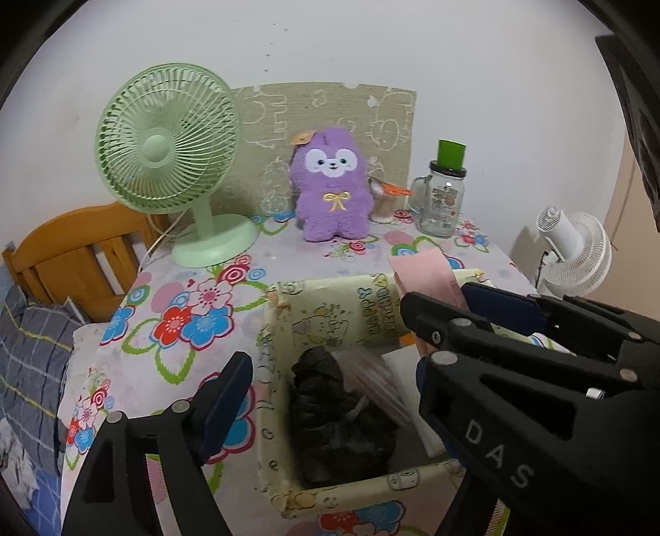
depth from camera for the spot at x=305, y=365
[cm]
16.0 centimeters
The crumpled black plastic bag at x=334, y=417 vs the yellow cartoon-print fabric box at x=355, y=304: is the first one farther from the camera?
Nope
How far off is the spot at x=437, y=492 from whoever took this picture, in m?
0.146 meters
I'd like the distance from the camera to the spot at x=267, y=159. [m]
0.458 meters
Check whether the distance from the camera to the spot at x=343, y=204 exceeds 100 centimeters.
Nope
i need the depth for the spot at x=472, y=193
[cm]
55.8 centimeters
